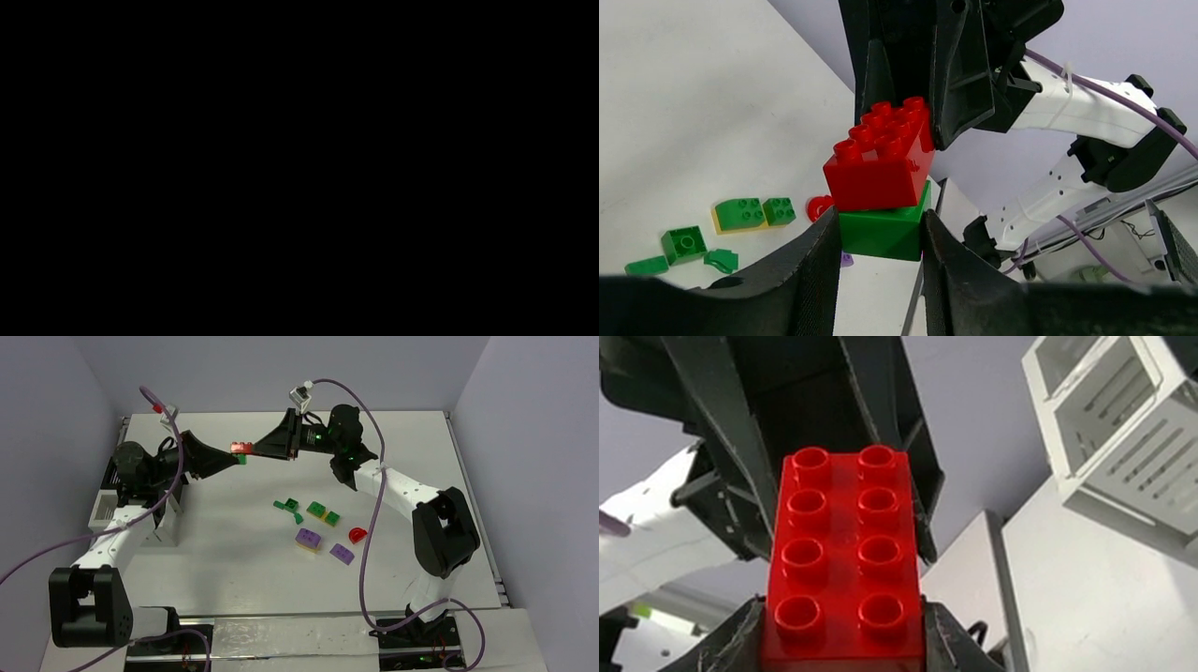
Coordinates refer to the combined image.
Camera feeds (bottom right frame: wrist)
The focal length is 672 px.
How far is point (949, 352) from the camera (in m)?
0.67
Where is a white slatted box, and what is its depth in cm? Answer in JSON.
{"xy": [1164, 414], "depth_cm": 38.8}
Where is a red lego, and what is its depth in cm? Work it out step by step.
Location: (842, 568)
Opposite edges: (768, 579), (918, 579)
Size in the image = 918 − 768 = 150 px
Physical size ≈ 3.1 cm
Depth = focal length × physical size ÷ size in the image = 672 × 3.1 ÷ 150 = 13.9 cm
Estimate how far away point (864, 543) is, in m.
0.14
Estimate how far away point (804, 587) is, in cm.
13.7
